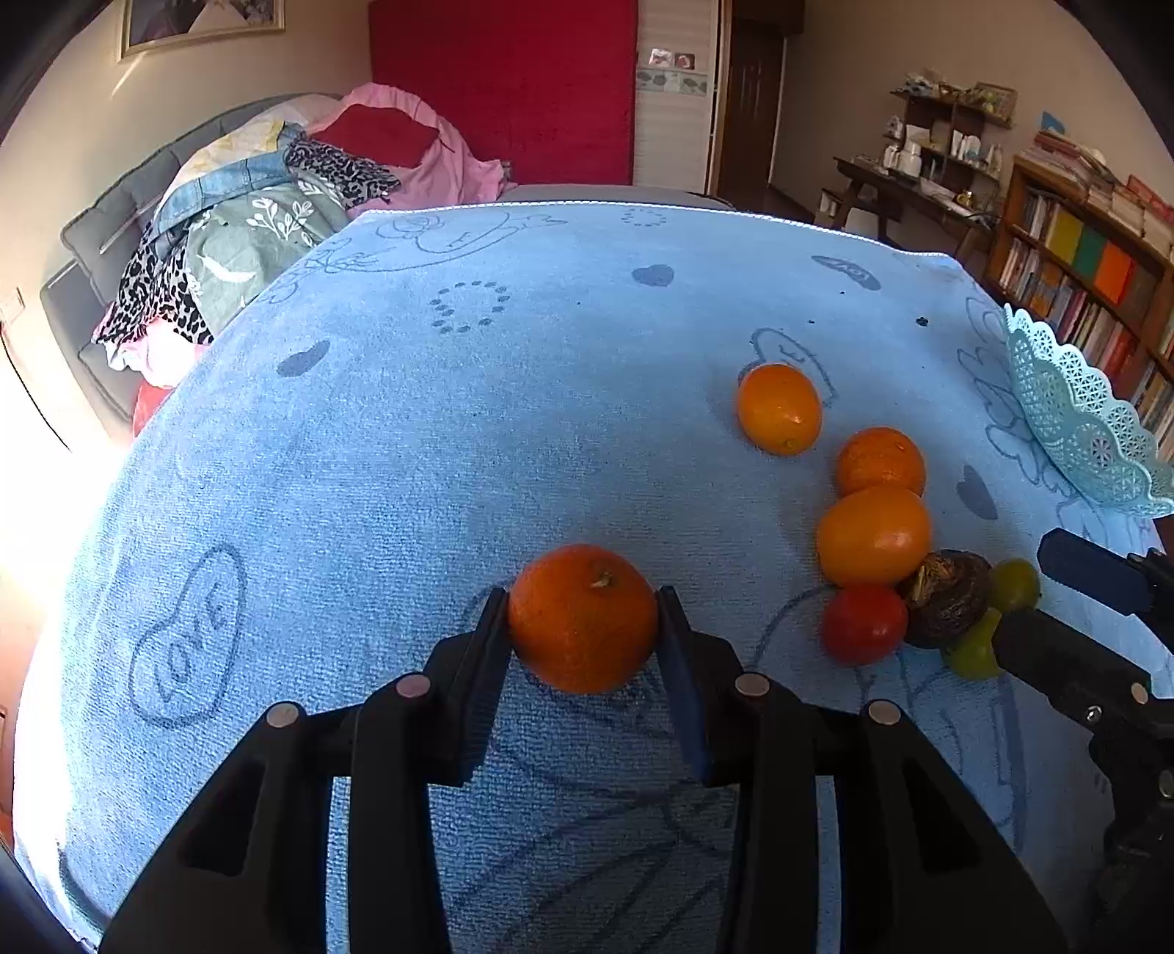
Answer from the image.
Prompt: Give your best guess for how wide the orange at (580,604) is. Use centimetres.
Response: Roughly 3.6cm

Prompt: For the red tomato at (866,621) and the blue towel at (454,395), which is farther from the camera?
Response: The blue towel

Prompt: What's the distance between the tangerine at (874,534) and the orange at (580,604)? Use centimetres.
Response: Roughly 9.7cm

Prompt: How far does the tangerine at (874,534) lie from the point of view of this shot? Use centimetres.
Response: Roughly 12.2cm

